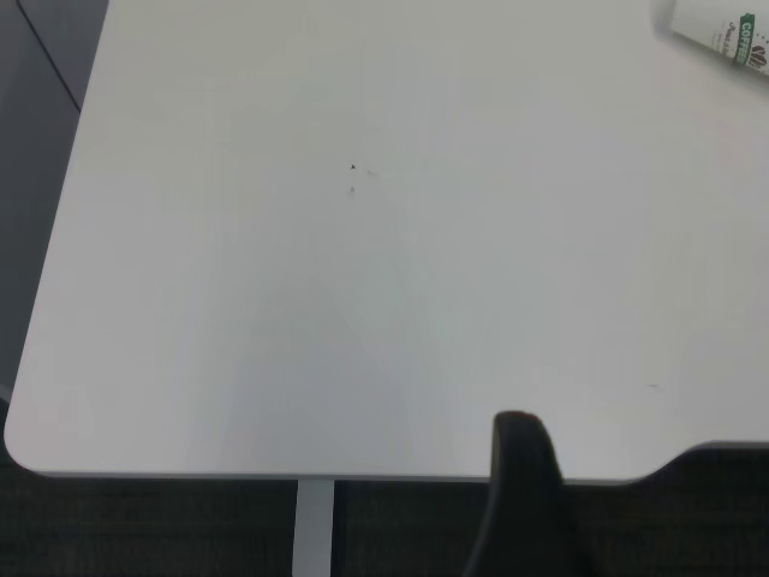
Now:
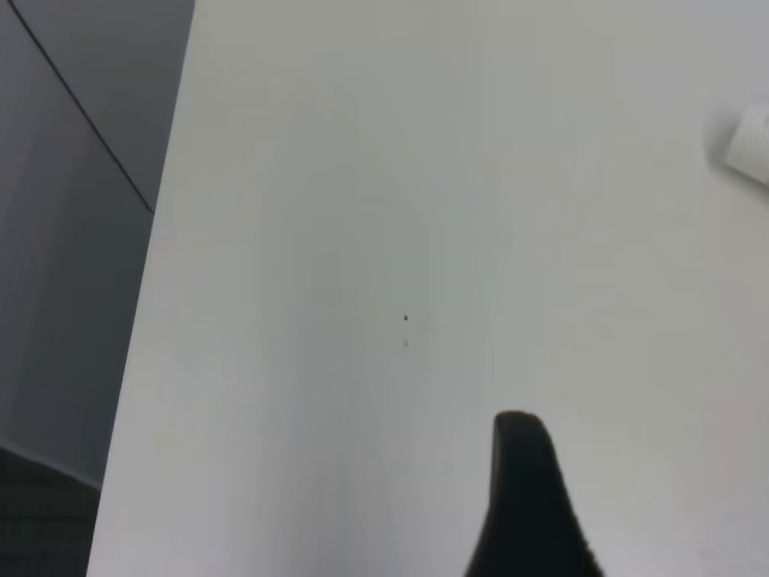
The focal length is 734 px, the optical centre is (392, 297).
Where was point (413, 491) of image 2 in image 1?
[358, 329]
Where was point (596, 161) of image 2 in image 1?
[545, 28]
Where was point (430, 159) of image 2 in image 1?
[380, 23]
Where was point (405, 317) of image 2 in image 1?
[352, 167]
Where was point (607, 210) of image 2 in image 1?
[555, 73]
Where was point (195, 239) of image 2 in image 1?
[134, 93]
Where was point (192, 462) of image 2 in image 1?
[127, 302]
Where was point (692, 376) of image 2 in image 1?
[637, 223]
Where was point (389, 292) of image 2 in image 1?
[336, 146]
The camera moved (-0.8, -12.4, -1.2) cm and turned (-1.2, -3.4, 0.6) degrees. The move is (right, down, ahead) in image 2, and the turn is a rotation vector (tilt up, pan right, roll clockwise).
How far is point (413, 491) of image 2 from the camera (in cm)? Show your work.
In image 1: (358, 329)
Lens distortion: small
With the camera's turn undone = (358, 329) rotated by (1.2, 3.4, -0.6) degrees = (402, 314)
Shift in y = 314 − 491 = -177 px
Pixels from centre = 314 − 297 = 17 px
Depth = (focal length × move down − pixels from centre × move ahead) ÷ shift = (734 × (-12.4) − 17 × (-1.2)) ÷ (-177) = (-9101.6 − (-20.4)) ÷ (-177) = -9081.2 ÷ (-177) = 51.3 cm
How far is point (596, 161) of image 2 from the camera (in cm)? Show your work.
In image 1: (545, 28)
Lens distortion: small
With the camera's turn undone = (545, 28) rotated by (1.2, 3.4, -0.6) degrees = (590, 5)
Shift in y = 5 − 161 = -156 px
Pixels from centre = 5 − 297 = -292 px
Depth = (focal length × move down − pixels from centre × move ahead) ÷ shift = (734 × (-12.4) − (-292) × (-1.2)) ÷ (-156) = (-9101.6 − 350.4) ÷ (-156) = -9452 ÷ (-156) = 60.6 cm
